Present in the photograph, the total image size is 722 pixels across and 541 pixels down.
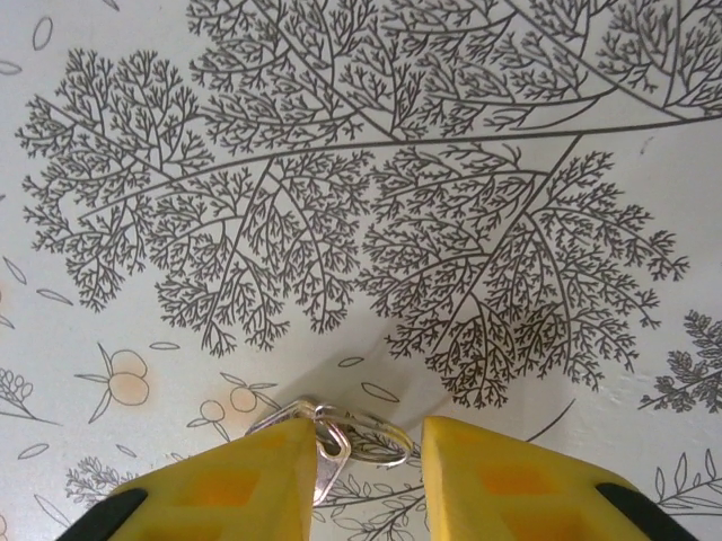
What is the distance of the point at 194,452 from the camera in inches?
4.36

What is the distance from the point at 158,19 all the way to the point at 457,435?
4.07 inches

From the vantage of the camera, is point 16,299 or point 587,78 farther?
point 16,299

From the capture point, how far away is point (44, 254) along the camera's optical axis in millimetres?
106

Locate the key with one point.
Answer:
(327, 453)

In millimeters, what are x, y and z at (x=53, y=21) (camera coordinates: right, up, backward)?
(-68, 54, -95)

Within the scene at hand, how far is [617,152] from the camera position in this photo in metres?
0.083

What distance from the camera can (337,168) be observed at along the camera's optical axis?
0.302ft

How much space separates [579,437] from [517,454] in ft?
0.104

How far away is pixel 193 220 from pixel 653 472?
115 mm

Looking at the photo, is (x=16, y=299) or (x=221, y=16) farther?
(x=16, y=299)

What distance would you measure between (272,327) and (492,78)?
7.0 cm

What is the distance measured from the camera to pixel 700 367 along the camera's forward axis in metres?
0.089

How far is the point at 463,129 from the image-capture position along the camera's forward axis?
0.087 meters

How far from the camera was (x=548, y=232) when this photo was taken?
0.289 ft

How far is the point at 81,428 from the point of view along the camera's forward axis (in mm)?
115

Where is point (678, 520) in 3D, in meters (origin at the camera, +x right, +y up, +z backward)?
(0.069, -0.055, -0.095)

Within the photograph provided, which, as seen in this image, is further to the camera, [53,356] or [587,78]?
[53,356]
